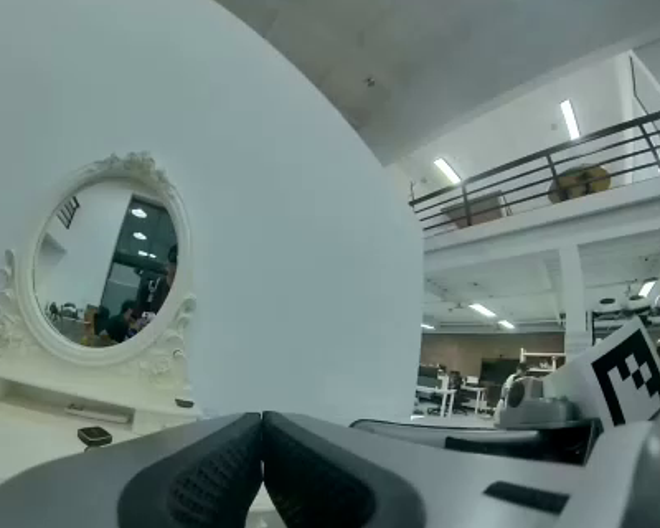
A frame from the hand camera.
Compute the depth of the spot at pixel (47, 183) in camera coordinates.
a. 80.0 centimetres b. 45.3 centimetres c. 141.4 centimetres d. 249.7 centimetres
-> b
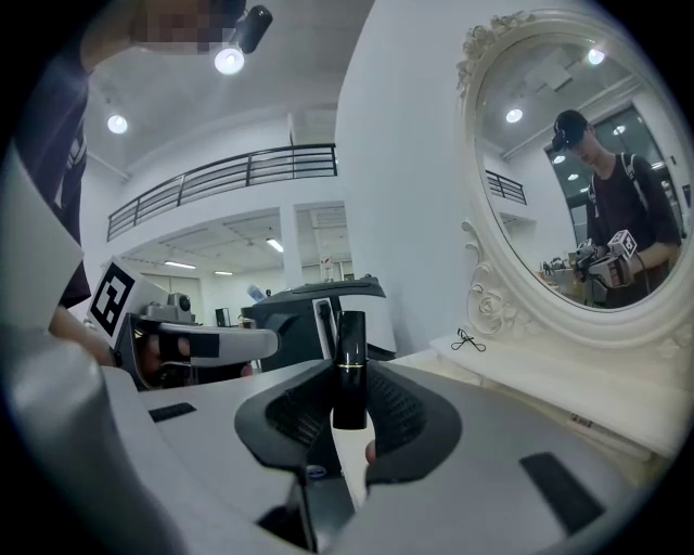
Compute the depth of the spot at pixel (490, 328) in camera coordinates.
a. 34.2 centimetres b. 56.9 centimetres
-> a
